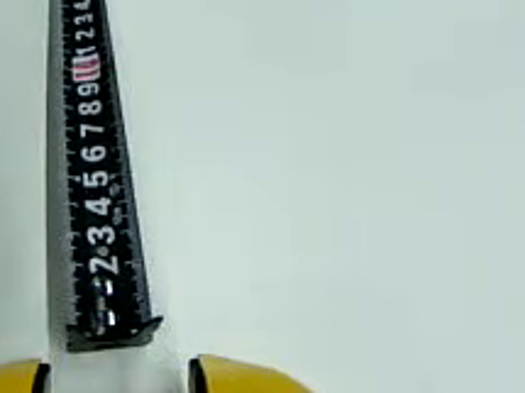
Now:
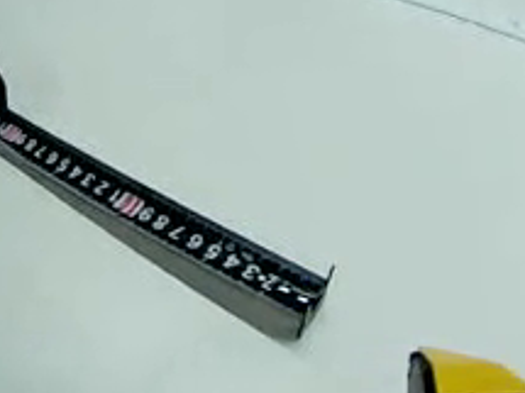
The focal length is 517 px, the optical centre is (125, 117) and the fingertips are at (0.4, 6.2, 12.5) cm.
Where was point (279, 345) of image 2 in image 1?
[49, 329]
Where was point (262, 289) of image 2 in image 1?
[84, 265]
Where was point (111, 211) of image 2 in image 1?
[64, 63]
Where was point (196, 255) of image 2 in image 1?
[75, 168]
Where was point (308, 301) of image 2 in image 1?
[108, 325]
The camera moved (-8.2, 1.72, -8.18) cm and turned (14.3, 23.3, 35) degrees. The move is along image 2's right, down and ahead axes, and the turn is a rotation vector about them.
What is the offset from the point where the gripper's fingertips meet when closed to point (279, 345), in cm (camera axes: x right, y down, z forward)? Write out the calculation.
Match in image 1: (49, 329)
Lens distortion: noticeable, but triangulation still works here
Corrected for the turn = (49, 329) rotated by (-14.3, -23.3, -35) degrees = (21, 607)
Disparity in y = 607 - 345 = 262 px
Pixels from centre = 607 - 117 = 490 px
Depth = (focal length * move down - pixels from centre * move ahead) / disparity = (517 * 1.72 - 490 * (-8.18)) / 262 = (889.24 - (-4008.2)) / 262 = 4897.44 / 262 = 18.7 cm
Right of the camera ≈ 6.2 cm
Down from the camera ≈ 9.2 cm
Offset = (right, down, depth) - fingertips = (6.2, 9.2, 18.7) - (0.4, 6.2, 12.5) = (5.8, 3.0, 6.2) cm
Between the fingers? no
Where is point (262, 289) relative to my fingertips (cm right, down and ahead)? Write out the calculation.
Match in image 1: (84, 265)
Lens distortion: noticeable, but triangulation still works here
Corrected for the turn = (84, 265) rotated by (-14.3, -23.3, -35) degrees = (11, 499)
Disparity in x = 11 - 262 = -251 px
Pixels from centre = 11 - 125 = -114 px
Depth = (focal length * move right - pixels from centre * move ahead) / disparity = (517 * (-8.2) - (-114) * (-8.18)) / (-251) = (-4239.4 - 932.52) / (-251) = -5171.92 / (-251) = 20.6 cm
Right of the camera ≈ 5.8 cm
Down from the camera ≈ 7.3 cm
Offset = (right, down, depth) - fingertips = (5.8, 7.3, 20.6) - (0.4, 6.2, 12.5) = (5.4, 1.1, 8.1) cm
Between the fingers? no
